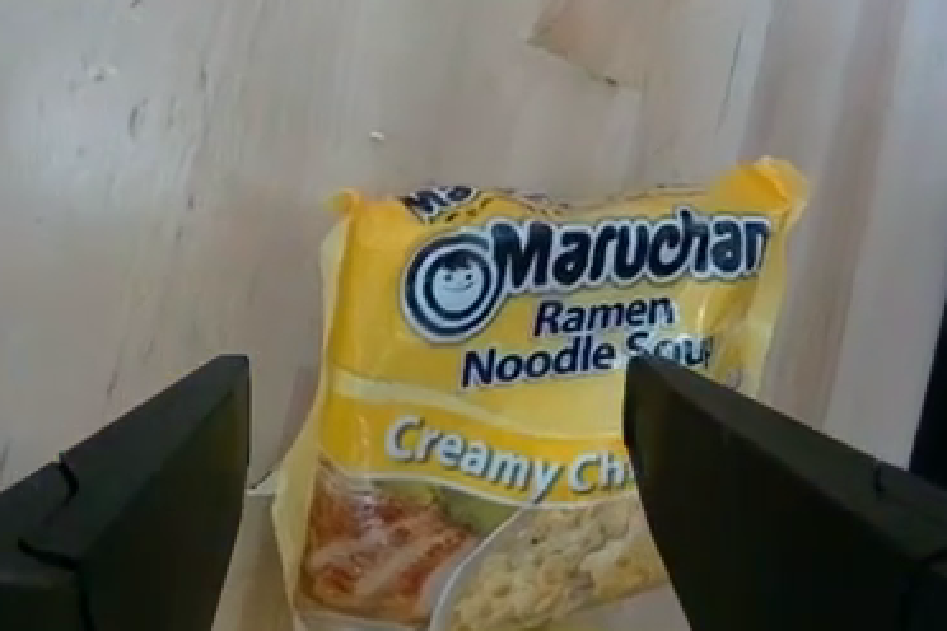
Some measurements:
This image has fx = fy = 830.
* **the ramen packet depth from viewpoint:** 7.0 inches.
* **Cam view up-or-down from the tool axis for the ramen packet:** Down.
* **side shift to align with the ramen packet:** 1.2 inches right.
